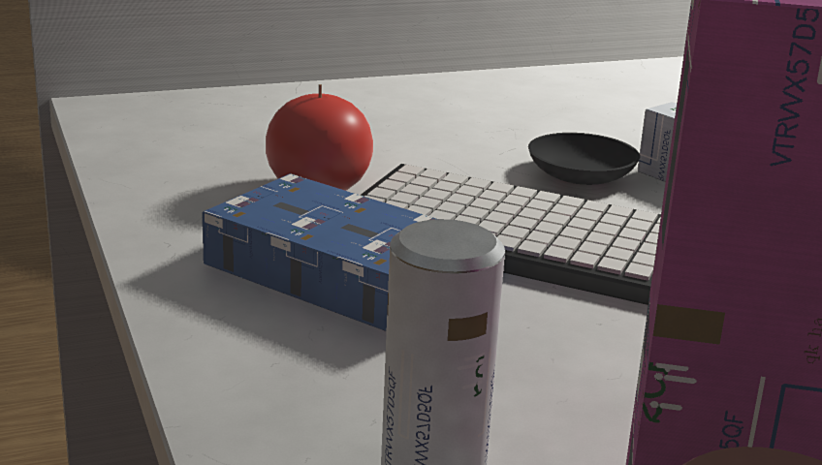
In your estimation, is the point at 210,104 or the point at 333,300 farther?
the point at 210,104

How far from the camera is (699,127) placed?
0.42 m

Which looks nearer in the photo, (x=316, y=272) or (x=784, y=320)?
(x=784, y=320)

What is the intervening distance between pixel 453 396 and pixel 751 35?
229 mm

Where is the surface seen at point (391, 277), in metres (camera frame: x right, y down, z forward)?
(-0.009, 0.021, 0.549)

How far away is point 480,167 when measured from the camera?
101.6 cm

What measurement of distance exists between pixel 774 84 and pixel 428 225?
20.0 centimetres

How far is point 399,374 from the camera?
55.9 cm

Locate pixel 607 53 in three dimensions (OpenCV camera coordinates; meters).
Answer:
(0.219, -0.200, 1.336)

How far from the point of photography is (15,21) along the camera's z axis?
3.92 metres

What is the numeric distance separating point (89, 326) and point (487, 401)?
30.22 inches

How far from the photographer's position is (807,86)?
1.329ft

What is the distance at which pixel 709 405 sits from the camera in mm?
460

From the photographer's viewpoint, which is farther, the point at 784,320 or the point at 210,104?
the point at 210,104

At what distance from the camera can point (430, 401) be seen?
55.5cm

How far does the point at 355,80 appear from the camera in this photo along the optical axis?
1.23 metres

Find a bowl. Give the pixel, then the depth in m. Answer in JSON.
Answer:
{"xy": [583, 157], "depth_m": 1.033}

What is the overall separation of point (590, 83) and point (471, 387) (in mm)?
755
